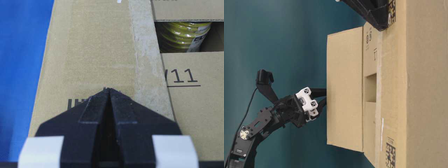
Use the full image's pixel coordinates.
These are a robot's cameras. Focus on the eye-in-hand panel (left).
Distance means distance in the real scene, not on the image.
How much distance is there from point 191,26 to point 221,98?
0.152 metres

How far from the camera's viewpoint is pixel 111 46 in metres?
0.193

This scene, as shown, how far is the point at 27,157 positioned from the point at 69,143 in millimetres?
13

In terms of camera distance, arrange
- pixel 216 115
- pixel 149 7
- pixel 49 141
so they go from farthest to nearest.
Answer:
pixel 149 7 → pixel 216 115 → pixel 49 141

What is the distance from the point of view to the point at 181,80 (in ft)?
0.572

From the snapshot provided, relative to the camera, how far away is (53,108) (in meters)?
0.170

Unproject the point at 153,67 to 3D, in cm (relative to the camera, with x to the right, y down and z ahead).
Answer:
(3.4, -1.6, 18.1)

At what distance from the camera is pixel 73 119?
90 millimetres

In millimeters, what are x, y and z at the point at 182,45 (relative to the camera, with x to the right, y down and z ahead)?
(100, -58, 319)

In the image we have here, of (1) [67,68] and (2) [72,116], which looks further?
(1) [67,68]

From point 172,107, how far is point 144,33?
7.7 centimetres

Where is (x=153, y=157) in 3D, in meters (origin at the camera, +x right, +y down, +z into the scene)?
(0.013, 0.021, 0.070)

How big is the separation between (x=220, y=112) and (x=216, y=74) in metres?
0.035

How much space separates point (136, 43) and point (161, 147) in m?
0.135

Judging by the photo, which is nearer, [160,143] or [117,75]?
[160,143]

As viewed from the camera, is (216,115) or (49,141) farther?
(216,115)

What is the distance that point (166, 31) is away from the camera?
1.017 feet

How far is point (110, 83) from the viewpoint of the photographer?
172 mm

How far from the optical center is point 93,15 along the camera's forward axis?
211 mm

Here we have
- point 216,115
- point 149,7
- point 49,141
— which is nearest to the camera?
point 49,141

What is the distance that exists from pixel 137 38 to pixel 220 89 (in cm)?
8.0

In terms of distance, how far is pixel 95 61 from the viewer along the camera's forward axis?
18.2cm

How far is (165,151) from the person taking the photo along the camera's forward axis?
7.2 centimetres
